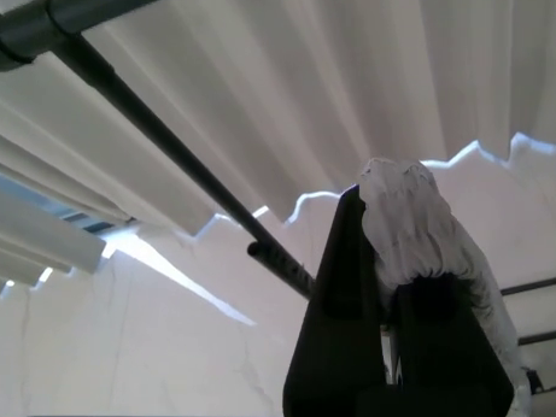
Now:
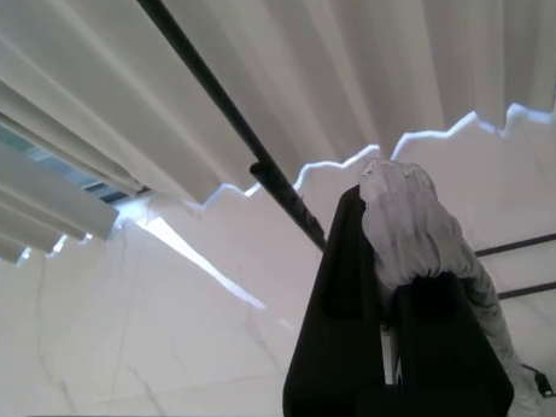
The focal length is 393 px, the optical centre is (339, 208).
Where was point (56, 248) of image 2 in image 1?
[40, 280]
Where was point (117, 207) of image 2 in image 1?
[104, 238]
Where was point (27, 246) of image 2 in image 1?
[9, 280]
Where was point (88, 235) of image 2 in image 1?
[74, 269]
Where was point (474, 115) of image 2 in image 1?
[477, 144]
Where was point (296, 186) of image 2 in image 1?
[291, 218]
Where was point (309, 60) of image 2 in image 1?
[305, 96]
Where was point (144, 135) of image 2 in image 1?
[131, 171]
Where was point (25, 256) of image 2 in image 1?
[8, 288]
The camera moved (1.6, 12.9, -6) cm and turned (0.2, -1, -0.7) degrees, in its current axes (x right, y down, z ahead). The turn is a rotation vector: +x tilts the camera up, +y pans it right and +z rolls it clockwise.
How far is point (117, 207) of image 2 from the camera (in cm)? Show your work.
Match in image 1: (104, 238)
Lens distortion: small
Corrected for the turn = (104, 238) rotated by (-0.2, 1, 0.7) degrees = (113, 236)
Parallax in y = 236 − 207 = 29 px
Pixels from centre = 236 − 208 = 28 px
Depth = (focal length × move down − pixels from centre × move ahead) / parallax = (393 × 12.9 − 28 × (-6)) / 29 = (5069.7 − (-168)) / 29 = 5237.7 / 29 = 180.6 cm
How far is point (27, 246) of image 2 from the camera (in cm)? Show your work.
Match in image 1: (9, 280)
Lens distortion: too large to triangulate
Depth by eye ≈ 181.2 cm
